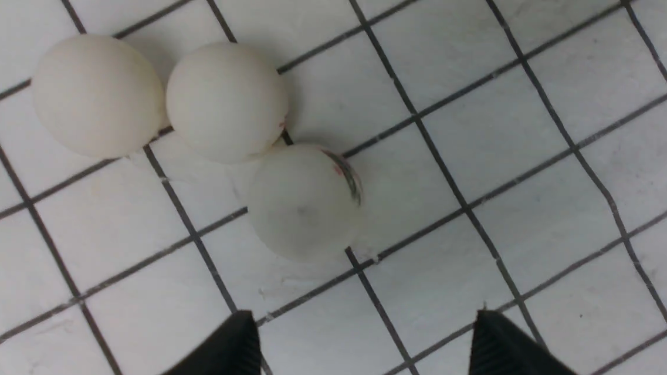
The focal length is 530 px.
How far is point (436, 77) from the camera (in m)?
0.213
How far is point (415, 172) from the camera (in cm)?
21.0
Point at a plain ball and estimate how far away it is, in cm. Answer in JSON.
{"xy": [99, 100], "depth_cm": 17.6}
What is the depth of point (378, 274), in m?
0.207
